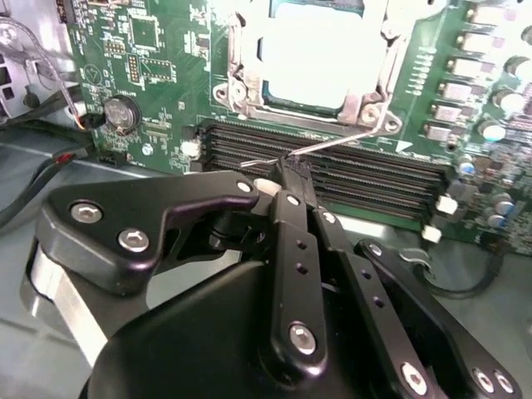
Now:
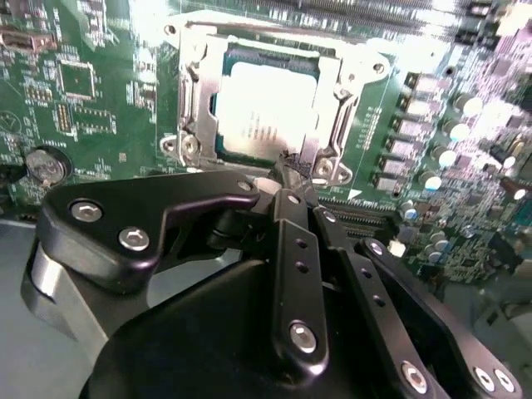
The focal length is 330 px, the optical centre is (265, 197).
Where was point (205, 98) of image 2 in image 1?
[253, 43]
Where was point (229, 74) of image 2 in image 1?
[274, 16]
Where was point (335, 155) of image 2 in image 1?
[382, 100]
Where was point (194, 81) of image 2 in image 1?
[242, 25]
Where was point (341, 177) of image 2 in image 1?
[389, 126]
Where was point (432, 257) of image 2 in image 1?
[492, 220]
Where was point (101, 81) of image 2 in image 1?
[164, 33]
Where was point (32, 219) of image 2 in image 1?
[109, 161]
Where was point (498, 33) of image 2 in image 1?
out of view
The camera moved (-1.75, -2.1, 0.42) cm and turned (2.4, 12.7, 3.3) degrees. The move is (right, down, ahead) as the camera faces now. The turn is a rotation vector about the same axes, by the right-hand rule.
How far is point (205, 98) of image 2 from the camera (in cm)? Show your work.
Same point in image 1: (253, 43)
Lens distortion: small
Corrected for the turn = (253, 43) rotated by (-2.4, -12.7, -3.3) degrees = (170, 57)
Disparity in y = 57 - 98 = -41 px
Pixels from centre = 57 - 197 = -140 px
Depth = (focal length × move down - pixels from centre × move ahead) / disparity = (330 × (-2.1) - (-140) × 0.42) / (-41) = (-693 - (-58.8)) / (-41) = -634.2 / (-41) = 15.5 cm
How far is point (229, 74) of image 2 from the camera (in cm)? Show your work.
Same point in image 1: (274, 16)
Lens distortion: small
Corrected for the turn = (274, 16) rotated by (-2.4, -12.7, -3.3) degrees = (191, 32)
Disparity in y = 32 - 74 = -42 px
Pixels from centre = 32 - 197 = -165 px
Depth = (focal length × move down - pixels from centre × move ahead) / disparity = (330 × (-2.1) - (-165) × 0.42) / (-42) = (-693 - (-69.3)) / (-42) = -623.7 / (-42) = 14.9 cm
